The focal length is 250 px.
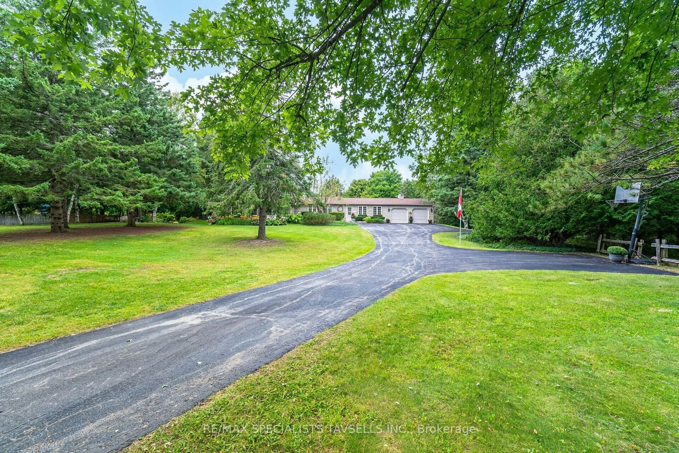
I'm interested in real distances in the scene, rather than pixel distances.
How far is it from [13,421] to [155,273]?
634 cm

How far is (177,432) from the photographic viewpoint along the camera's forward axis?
236 cm

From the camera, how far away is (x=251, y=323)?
484 cm

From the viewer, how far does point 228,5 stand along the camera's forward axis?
3.67 m

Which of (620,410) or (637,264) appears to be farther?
(637,264)

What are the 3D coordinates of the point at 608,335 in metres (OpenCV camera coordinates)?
(4.48, 1.81, 4.20)

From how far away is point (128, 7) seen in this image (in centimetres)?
297

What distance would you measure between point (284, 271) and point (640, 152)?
10.5 metres

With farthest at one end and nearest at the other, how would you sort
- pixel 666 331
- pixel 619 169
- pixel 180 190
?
pixel 180 190, pixel 619 169, pixel 666 331

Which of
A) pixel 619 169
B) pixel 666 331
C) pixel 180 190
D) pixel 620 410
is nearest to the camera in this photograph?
pixel 620 410

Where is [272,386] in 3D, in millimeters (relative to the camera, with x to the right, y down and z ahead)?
(-790, 1897, 2996)

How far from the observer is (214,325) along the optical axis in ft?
15.5

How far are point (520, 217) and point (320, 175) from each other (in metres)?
15.5

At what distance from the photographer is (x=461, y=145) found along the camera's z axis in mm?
5188

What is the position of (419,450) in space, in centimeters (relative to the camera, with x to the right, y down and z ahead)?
(69, 193, 217)

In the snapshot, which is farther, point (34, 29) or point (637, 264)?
point (637, 264)

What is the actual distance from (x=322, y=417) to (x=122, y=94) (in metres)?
4.81

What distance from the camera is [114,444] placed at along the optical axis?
7.46 ft

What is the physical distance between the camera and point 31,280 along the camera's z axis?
22.5 feet

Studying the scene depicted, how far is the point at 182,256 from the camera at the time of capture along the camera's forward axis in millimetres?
11344

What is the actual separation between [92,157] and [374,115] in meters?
16.9

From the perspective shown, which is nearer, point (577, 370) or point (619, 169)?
point (577, 370)

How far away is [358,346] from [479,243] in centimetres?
1811
